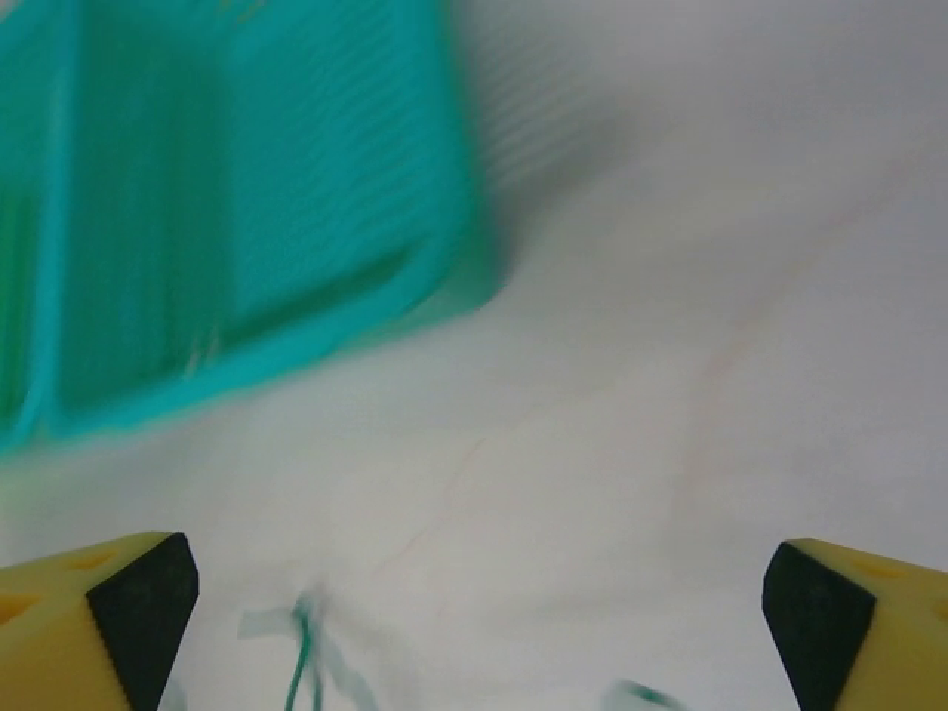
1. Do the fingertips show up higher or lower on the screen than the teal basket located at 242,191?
lower
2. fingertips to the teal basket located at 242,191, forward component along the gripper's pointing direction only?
35.3 cm
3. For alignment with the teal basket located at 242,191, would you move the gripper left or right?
left
